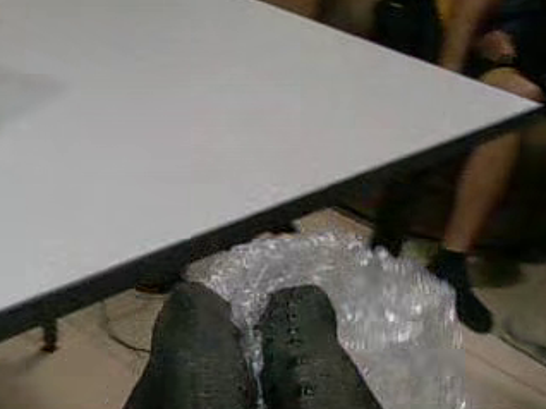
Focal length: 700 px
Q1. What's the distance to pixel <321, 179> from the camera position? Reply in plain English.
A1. Maybe 0.423 m.

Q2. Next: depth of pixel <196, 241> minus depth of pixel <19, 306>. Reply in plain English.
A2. 0.069 m.

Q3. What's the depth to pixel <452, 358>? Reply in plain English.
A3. Maybe 0.130 m.

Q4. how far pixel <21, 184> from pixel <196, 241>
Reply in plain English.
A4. Looks like 0.101 m.

